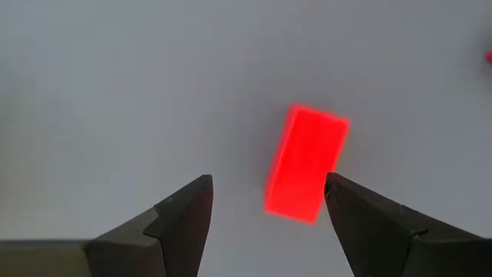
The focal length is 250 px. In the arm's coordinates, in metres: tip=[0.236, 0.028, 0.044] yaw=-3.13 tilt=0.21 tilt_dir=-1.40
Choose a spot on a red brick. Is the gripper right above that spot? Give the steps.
Red brick: pixel (306, 164)
Going straight down, the gripper lands at: (266, 157)
Offset right in the picture: about 0.021 m
Offset up in the picture: about 0.003 m
Picture right, in the arm's axes = (cos(yaw), sin(yaw)) = (cos(-3.13), sin(-3.13)) = (-1.000, -0.012)
Picture up, in the arm's axes = (-sin(yaw), cos(yaw)) = (0.012, -1.000)
Move = offset right * picture right + offset up * picture up = 0.021 * (-1.000, -0.012) + 0.003 * (0.012, -1.000) = (-0.021, -0.003) m
Target = tip + move = (0.236, 0.028) + (-0.021, -0.003) = (0.215, 0.025) m
Length of the move = sqrt((-0.021)^2 + (-0.003)^2) = 0.021 m
Lined up (within 0.02 m)? 0.021 >= 0.02, so no
